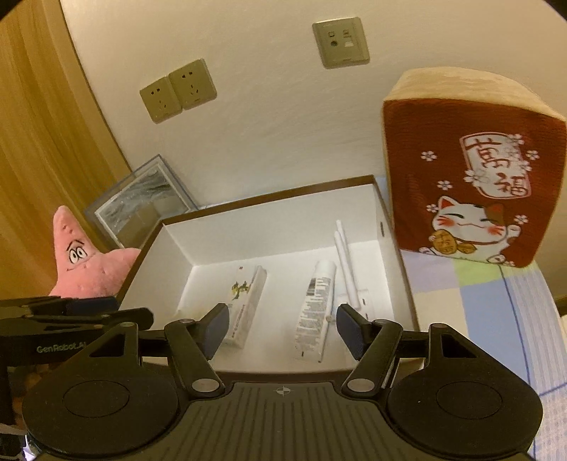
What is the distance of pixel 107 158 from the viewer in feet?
1.658

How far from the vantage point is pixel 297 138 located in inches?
19.28

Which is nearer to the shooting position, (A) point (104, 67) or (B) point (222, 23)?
(B) point (222, 23)

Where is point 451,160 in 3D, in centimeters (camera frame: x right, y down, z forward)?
(18.6, -9.3, 23.8)

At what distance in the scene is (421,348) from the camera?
0.081 metres

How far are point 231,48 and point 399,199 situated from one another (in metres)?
0.390

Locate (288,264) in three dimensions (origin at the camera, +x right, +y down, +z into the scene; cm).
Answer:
(0.9, 3.0, 41.1)

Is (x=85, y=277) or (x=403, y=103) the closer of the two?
(x=403, y=103)

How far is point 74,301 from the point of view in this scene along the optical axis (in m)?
0.180

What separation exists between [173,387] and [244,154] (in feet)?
1.737

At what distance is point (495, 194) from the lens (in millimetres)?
228

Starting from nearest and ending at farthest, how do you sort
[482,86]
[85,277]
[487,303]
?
[482,86], [487,303], [85,277]

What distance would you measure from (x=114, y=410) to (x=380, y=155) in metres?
0.544

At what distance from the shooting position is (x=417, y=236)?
329 mm

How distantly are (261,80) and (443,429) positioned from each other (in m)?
0.515

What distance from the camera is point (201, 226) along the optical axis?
1.319ft

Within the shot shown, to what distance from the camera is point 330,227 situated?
1.248 feet

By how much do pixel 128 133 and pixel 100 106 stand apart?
11.2cm

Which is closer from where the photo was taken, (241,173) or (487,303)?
(487,303)

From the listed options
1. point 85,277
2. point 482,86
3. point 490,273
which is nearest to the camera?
point 482,86

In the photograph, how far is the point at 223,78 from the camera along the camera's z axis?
421mm

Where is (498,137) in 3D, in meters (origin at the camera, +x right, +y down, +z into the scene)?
(0.222, -0.111, 0.186)

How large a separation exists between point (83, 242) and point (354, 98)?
0.559 m
